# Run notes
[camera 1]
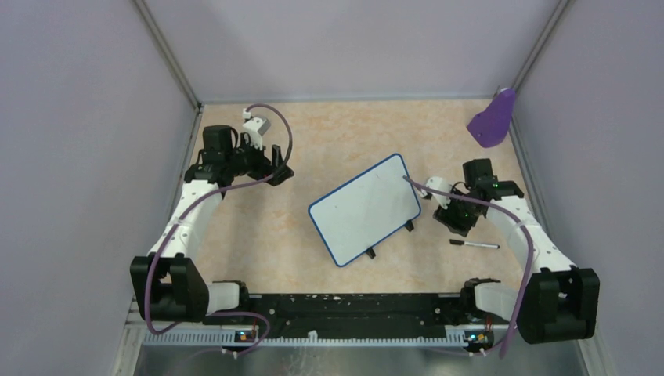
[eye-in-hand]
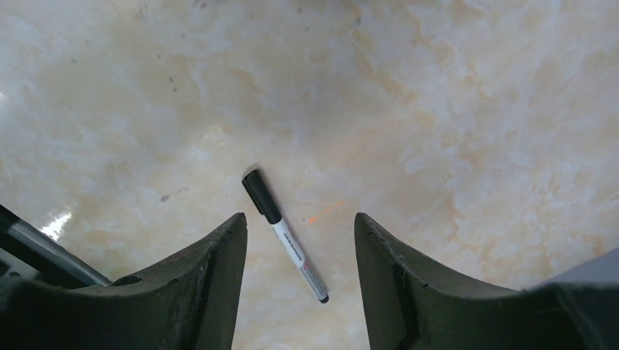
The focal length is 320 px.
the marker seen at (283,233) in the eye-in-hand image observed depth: 23.4 cm.
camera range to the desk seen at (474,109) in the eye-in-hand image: 21.0 cm.
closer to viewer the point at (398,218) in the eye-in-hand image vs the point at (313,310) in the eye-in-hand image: The point at (398,218) in the eye-in-hand image.
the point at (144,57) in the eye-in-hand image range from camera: 16.8 cm.
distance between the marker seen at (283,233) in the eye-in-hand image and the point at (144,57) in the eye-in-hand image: 14.3 cm.
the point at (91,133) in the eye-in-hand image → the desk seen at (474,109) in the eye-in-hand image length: 24.1 cm.
